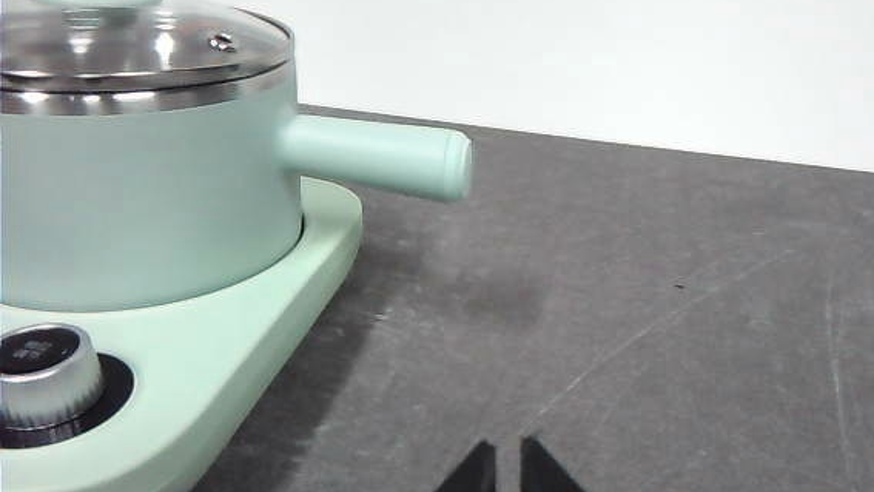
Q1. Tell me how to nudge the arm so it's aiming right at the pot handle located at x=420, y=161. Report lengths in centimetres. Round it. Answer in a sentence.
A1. Relative to where the gripper currently aims, the pot handle located at x=420, y=161 lies 4 cm to the left and 2 cm up.

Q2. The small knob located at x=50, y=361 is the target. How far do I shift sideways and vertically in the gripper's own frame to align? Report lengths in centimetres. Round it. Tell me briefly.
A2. Move 15 cm to the left and 3 cm down.

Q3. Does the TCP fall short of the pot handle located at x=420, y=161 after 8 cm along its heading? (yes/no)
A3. Yes.

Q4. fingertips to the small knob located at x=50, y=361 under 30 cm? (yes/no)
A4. Yes.

